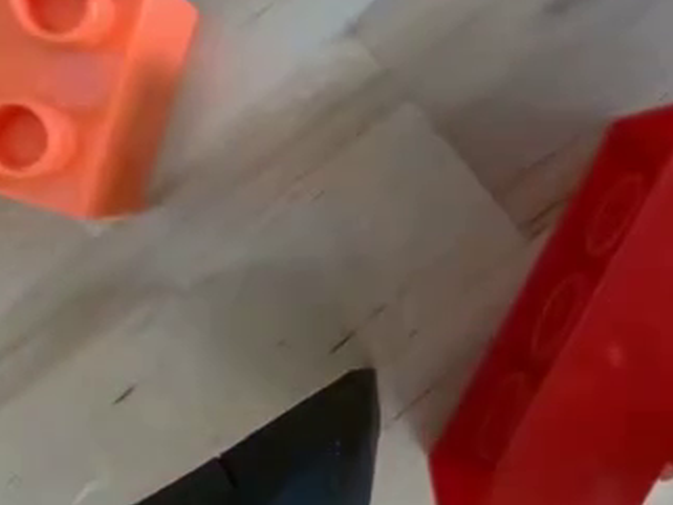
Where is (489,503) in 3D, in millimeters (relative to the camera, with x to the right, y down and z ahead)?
(20, 32, 84)

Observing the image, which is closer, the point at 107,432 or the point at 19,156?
the point at 19,156

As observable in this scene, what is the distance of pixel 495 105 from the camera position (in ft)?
0.343

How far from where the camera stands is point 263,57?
0.348ft

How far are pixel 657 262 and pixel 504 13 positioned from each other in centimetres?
4.7

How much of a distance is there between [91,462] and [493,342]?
0.066 metres

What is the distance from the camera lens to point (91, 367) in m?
0.112

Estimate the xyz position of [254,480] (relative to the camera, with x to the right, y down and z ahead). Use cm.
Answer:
(-0.8, 2.3, 7.1)

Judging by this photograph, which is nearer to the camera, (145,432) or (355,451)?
(355,451)

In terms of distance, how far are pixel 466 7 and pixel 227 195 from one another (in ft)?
0.152

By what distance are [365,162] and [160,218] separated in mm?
32

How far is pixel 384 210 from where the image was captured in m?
0.107

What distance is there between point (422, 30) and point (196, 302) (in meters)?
0.054

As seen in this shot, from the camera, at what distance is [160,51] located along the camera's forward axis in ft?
0.314

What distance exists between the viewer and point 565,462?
0.083 meters

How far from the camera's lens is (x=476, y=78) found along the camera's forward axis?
0.104 meters

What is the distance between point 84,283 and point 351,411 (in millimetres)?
47

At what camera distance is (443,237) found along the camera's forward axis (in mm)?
107

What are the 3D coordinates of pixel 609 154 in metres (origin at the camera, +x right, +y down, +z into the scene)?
(0.041, -0.015, 0.098)

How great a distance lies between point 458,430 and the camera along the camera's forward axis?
0.103 metres

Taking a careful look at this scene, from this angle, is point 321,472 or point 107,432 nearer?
point 321,472
